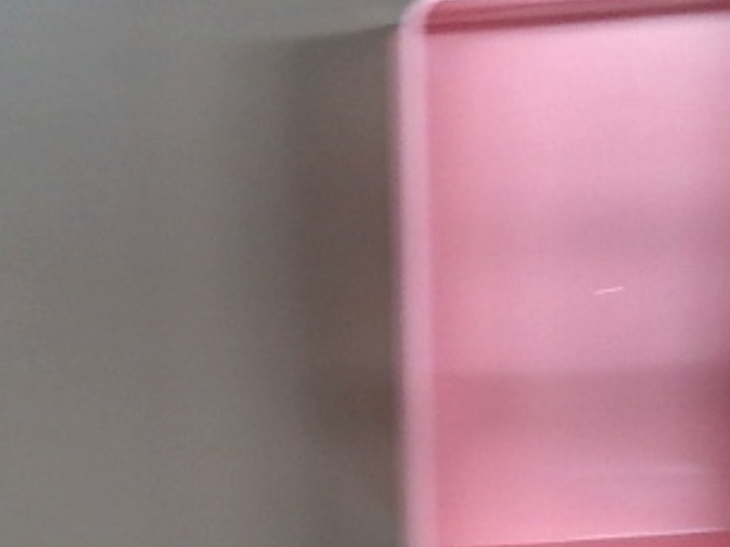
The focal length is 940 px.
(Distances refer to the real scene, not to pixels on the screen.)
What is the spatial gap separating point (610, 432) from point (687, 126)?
6.83 inches

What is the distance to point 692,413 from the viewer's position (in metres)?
0.56

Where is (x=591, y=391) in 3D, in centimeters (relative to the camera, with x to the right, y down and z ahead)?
(12.6, 6.8, 54.9)

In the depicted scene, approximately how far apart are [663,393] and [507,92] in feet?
0.64

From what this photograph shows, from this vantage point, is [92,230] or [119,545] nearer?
[92,230]

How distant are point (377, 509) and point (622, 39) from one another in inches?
11.34

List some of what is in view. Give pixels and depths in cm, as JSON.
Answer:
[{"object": "bin", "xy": [663, 406], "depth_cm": 55.7}]

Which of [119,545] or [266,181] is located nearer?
[266,181]

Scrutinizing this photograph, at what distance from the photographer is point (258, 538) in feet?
1.79

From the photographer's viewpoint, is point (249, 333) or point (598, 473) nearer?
point (249, 333)

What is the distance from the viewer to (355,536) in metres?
0.55

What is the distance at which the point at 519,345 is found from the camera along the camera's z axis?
53.8 centimetres

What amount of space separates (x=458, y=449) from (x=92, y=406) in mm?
212

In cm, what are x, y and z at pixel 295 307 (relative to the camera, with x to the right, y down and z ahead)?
(-3.9, 1.9, 51.6)

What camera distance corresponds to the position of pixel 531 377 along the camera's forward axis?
543mm

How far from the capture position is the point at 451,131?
0.51 m

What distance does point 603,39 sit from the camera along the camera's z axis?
506 mm

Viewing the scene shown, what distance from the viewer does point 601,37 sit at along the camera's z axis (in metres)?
0.51
